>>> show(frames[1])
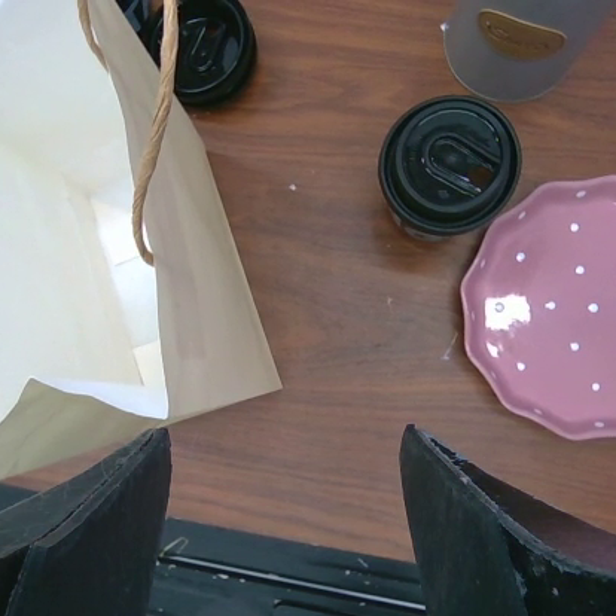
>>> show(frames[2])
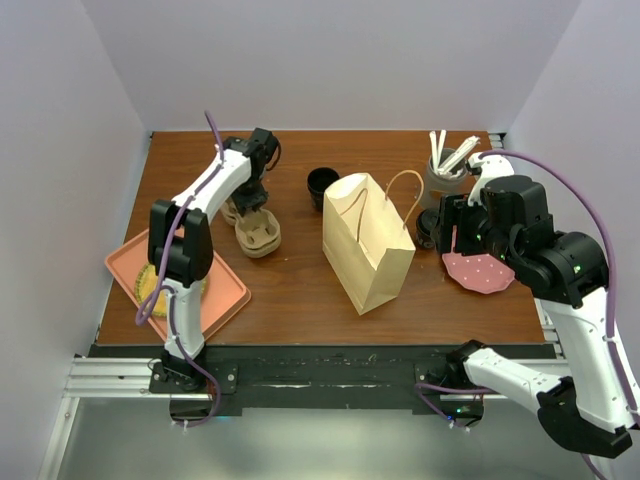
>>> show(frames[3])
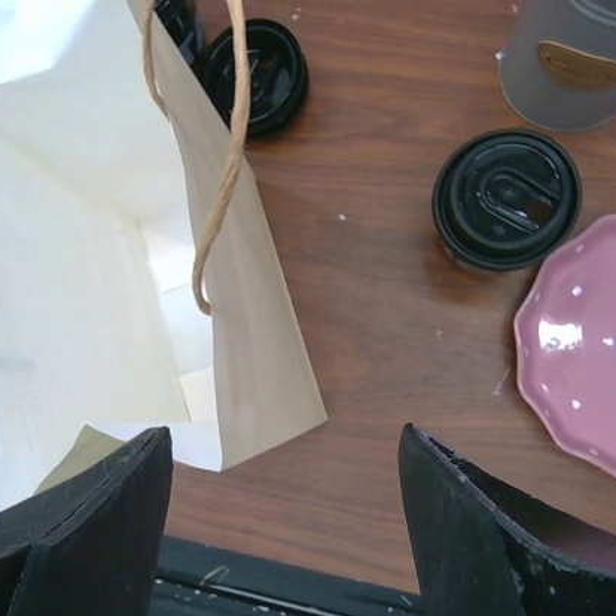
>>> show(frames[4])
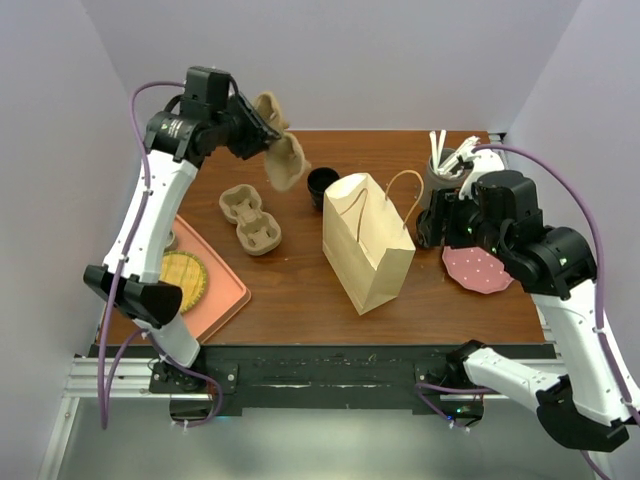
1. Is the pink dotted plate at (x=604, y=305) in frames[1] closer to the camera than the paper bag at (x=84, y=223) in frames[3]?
no
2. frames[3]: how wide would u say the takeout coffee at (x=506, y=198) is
around 0.087m
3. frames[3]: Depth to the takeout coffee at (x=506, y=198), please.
around 0.357m
